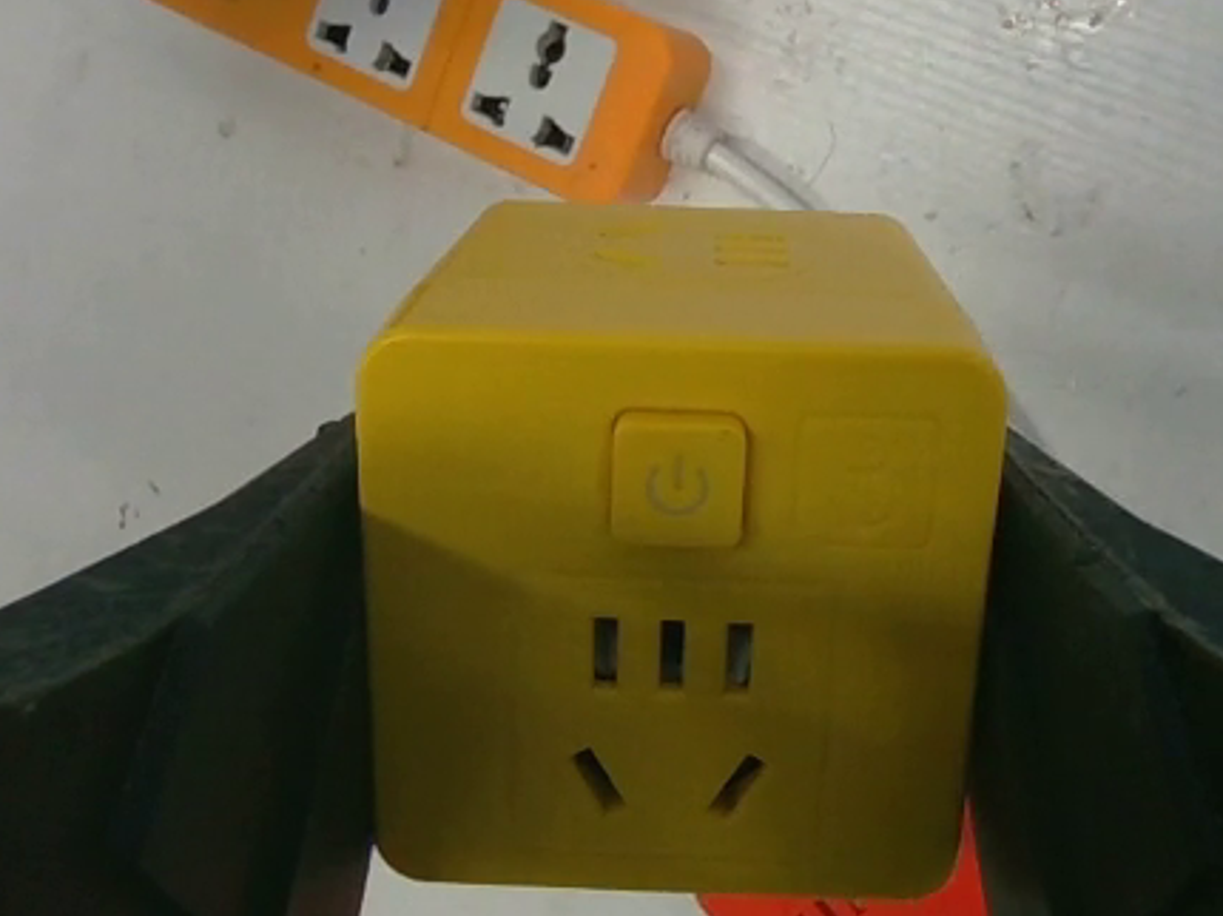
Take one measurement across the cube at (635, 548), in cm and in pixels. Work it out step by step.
Physical size ≈ 5.6 cm
Edges: (366, 540), (988, 559)
Apparent size = sqrt((988 - 366)^2 + (559 - 540)^2) = 622 px
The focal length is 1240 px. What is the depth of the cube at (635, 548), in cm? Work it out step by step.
Depth = focal length * physical size / apparent size = 1240 * 5.6 / 622 = 11.2 cm
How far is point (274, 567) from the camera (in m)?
0.098
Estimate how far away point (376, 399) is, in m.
0.110
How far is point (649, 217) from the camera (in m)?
0.156
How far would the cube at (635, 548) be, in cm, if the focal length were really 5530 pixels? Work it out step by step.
Depth = focal length * physical size / apparent size = 5530 * 5.6 / 622 = 49.8 cm
